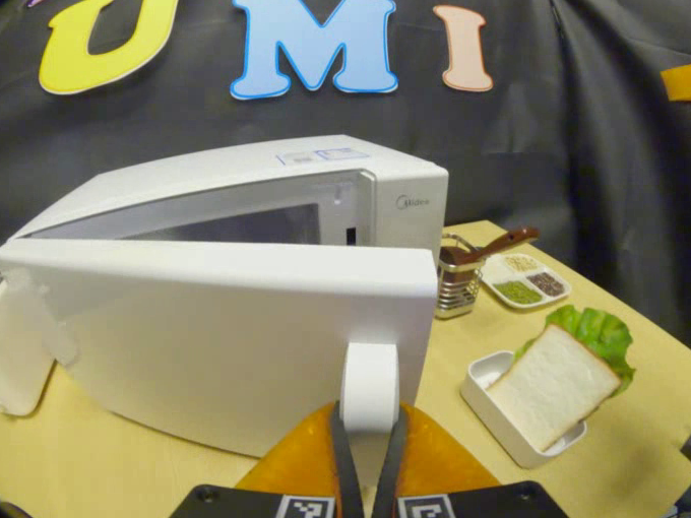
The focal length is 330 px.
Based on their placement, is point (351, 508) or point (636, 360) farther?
point (636, 360)

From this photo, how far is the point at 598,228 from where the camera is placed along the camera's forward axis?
2.401 feet

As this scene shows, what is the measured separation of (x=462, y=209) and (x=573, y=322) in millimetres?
575

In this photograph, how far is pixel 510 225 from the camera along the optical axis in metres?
0.85

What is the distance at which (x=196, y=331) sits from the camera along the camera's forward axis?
6.00 inches

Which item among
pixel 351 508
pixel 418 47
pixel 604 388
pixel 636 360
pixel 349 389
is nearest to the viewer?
pixel 351 508

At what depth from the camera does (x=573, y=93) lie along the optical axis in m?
0.65

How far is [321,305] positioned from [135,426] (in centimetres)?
36.3

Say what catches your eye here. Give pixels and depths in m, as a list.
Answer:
- white boxy microwave oven (245, 197): 0.262 m
- white-bread sandwich (555, 385): 0.249 m

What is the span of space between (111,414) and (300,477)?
0.40m

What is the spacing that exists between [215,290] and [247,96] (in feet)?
1.81

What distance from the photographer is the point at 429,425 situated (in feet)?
0.35

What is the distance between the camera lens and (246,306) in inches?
5.48

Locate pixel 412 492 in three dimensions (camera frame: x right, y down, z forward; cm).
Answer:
(1.7, 7.4, 6.7)

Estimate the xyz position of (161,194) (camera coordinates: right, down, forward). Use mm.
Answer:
(-158, -62, 241)

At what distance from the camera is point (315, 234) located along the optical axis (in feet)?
1.07

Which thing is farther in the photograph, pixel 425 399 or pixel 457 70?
pixel 457 70

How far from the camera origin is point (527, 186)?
807 mm
